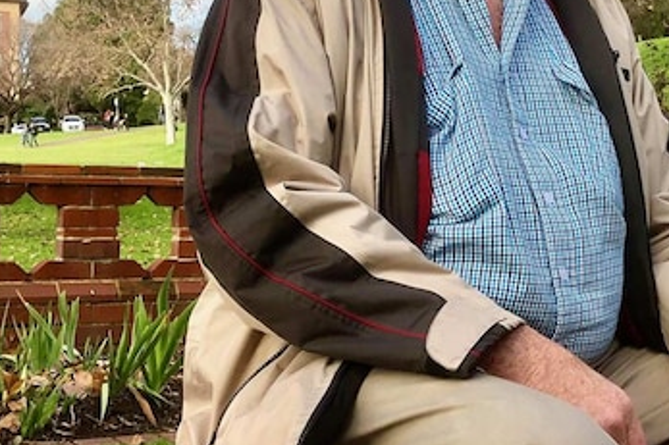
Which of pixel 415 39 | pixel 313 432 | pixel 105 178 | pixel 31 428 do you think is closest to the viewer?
pixel 313 432

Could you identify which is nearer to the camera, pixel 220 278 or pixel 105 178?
pixel 220 278

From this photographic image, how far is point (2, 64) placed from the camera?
2657 inches

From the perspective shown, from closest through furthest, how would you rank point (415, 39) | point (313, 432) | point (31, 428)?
point (313, 432), point (415, 39), point (31, 428)

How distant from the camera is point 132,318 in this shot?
634 centimetres

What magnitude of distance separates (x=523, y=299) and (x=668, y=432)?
36 cm

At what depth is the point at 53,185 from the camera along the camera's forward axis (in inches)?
248

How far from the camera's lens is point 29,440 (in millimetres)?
5071

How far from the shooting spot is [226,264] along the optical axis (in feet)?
6.81

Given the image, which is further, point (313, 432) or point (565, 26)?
point (565, 26)

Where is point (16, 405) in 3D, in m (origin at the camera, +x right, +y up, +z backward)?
(-1.22, -0.71, -5.22)

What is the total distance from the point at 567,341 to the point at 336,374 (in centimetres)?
54

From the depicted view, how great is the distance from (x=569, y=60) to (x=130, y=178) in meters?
4.23

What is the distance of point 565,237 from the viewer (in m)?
2.29

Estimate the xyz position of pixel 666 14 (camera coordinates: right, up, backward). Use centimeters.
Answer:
(1018, 639, -3935)

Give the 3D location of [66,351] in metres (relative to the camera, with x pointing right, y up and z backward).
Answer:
(-1.15, -0.55, -5.79)

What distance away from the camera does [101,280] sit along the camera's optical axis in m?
6.34

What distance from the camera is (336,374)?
6.48 feet

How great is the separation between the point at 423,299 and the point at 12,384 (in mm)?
3721

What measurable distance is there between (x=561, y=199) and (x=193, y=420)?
74cm

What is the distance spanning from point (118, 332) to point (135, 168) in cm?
88

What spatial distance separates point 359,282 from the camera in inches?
78.0

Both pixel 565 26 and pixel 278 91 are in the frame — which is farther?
pixel 565 26
